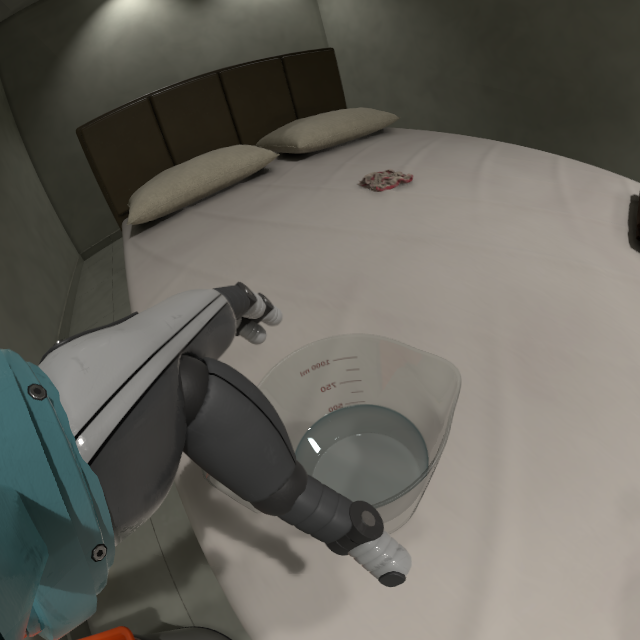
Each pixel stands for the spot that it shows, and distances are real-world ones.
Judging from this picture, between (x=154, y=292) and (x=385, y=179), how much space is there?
638 millimetres

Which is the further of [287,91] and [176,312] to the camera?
[287,91]

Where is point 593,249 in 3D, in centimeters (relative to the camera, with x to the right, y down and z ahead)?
(51.0, -13.1, 44.3)

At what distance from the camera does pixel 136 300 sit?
2.110ft

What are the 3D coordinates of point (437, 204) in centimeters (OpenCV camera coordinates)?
(26.6, -26.1, 66.9)

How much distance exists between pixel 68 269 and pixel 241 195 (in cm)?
205.3

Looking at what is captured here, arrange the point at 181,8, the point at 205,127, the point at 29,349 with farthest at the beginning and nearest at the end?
the point at 181,8 → the point at 205,127 → the point at 29,349

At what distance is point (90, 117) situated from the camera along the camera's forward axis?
1.987 m

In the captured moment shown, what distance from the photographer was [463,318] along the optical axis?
1.316 ft

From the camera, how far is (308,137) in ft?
3.822

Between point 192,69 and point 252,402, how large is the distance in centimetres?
347.2

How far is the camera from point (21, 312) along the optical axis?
1098 mm

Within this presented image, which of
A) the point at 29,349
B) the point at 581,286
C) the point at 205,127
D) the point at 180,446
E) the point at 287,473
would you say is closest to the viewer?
the point at 180,446

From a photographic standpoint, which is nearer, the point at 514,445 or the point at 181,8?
the point at 514,445

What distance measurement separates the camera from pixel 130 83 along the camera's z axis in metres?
2.033

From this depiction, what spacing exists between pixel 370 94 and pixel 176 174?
283.8 cm

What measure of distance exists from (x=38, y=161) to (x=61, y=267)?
116.0 centimetres

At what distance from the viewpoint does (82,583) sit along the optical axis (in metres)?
0.029

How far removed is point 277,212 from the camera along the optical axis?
81.7cm

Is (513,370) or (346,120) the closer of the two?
(513,370)

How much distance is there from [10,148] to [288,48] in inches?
112.56

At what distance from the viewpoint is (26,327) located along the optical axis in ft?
3.603

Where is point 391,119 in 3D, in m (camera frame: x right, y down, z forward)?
(0.347, -0.974, 1.340)
